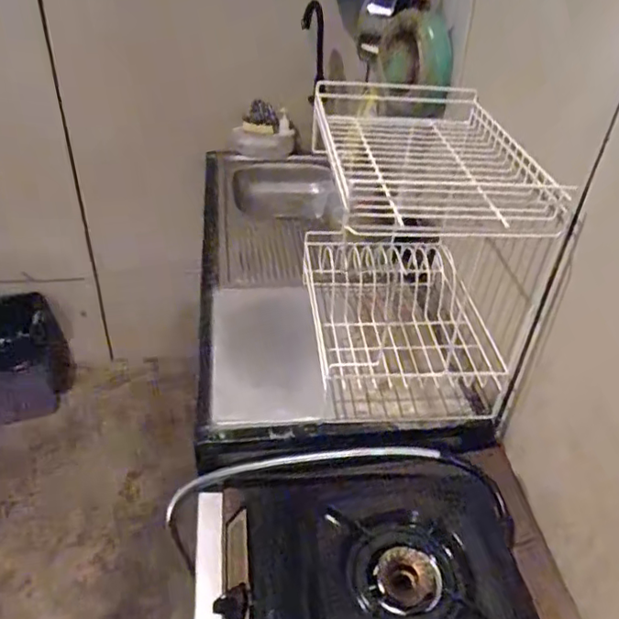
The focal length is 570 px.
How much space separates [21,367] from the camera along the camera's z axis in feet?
6.945

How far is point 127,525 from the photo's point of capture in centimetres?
177.2

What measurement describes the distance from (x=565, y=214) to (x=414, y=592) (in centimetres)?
53.2

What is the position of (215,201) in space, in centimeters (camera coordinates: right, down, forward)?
(-31.8, -36.5, 192.2)

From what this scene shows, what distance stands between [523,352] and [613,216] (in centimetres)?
26.6

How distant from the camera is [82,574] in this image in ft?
5.508

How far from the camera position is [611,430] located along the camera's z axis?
32.94 inches

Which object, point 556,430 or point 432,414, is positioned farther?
point 432,414

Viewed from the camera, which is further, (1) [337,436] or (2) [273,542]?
(1) [337,436]

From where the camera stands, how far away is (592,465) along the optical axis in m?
0.853

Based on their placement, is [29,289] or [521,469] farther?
[29,289]

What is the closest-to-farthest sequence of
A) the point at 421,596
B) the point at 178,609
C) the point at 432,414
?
the point at 421,596, the point at 432,414, the point at 178,609

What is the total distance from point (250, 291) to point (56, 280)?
137.5cm

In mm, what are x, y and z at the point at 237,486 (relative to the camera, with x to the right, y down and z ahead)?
(-119, 291, 942)

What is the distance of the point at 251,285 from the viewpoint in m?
1.249

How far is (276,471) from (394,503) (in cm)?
23.6

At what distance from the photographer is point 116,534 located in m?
1.753

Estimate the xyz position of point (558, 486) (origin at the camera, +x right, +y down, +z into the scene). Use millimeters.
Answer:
(383, 272, 878)

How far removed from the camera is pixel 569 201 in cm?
74.3

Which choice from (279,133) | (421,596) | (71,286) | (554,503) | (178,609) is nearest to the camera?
(421,596)

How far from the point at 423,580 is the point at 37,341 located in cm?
176.9

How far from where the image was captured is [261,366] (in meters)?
1.306

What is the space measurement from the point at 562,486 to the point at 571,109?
68.2 cm
